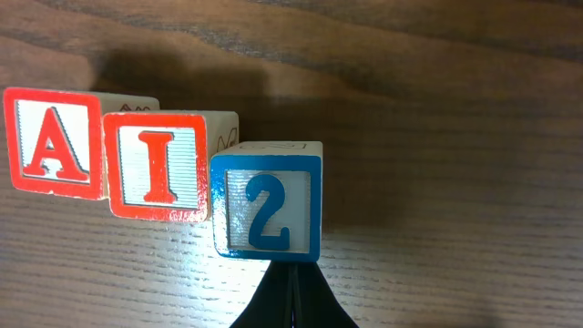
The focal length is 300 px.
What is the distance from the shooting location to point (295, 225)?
0.078m

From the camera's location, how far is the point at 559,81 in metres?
0.092

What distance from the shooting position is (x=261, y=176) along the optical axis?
77 millimetres

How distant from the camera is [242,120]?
106 millimetres

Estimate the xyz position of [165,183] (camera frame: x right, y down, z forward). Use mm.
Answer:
(-34, 6, 81)

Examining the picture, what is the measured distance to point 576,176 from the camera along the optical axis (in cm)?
9.6

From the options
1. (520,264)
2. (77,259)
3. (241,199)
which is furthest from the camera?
(77,259)

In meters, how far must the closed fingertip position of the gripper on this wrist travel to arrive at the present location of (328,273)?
0.024

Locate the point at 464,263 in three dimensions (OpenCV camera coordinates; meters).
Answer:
(0.063, 0.036, 0.105)

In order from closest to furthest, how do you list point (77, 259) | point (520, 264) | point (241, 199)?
point (241, 199), point (520, 264), point (77, 259)

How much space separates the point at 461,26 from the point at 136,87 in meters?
0.113

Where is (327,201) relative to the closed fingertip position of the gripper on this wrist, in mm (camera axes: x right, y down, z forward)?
(14, -21, 12)

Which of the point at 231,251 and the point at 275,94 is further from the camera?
the point at 275,94

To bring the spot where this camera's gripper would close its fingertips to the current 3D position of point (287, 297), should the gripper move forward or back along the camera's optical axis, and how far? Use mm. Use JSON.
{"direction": "back", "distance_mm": 29}

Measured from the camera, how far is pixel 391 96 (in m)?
0.098

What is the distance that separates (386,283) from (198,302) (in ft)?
0.249

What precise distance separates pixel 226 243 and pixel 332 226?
43 mm

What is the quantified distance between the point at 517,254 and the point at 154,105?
139mm

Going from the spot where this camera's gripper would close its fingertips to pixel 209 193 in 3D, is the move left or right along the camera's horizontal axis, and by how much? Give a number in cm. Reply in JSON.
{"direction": "left", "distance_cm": 2.1}

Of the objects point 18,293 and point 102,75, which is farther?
point 18,293

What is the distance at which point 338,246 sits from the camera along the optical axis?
110 mm

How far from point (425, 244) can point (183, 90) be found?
0.339ft

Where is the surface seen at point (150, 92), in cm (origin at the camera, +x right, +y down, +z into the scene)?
(-5.1, -2.6, 10.8)

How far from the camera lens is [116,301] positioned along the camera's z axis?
12.6 centimetres

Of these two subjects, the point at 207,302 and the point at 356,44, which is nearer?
the point at 356,44

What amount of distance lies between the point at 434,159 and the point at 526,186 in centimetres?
3.2

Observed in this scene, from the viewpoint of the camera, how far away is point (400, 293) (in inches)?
4.33
